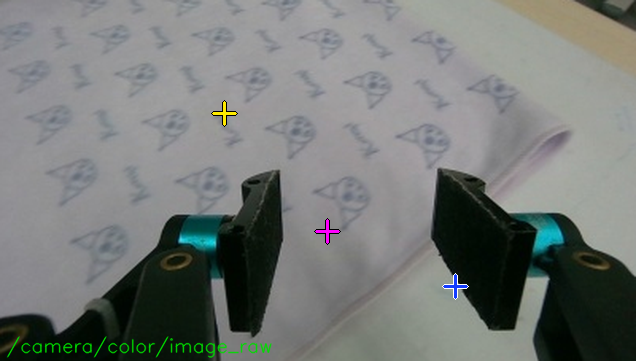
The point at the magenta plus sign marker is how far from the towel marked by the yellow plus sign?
10.3cm
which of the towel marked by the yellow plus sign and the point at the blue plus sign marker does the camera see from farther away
The towel marked by the yellow plus sign
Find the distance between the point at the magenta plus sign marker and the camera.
18.2cm
